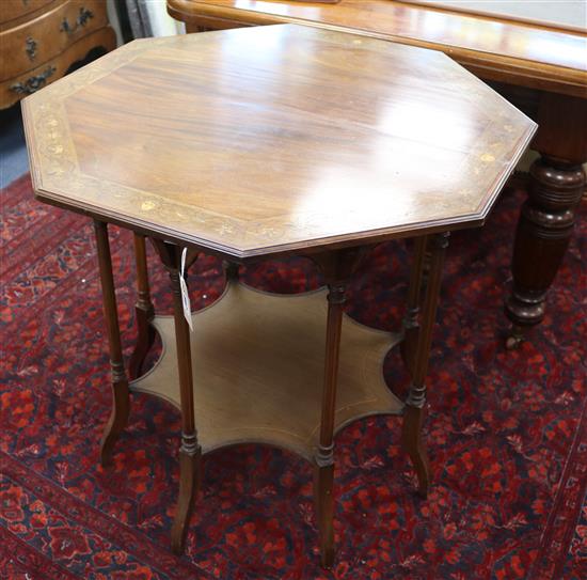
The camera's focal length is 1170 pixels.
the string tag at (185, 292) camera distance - 6.3 ft
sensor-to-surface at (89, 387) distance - 8.4 ft
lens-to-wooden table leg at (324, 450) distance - 6.9 ft
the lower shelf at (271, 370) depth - 7.7 ft
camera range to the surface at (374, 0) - 8.0 ft
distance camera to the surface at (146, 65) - 7.1 ft
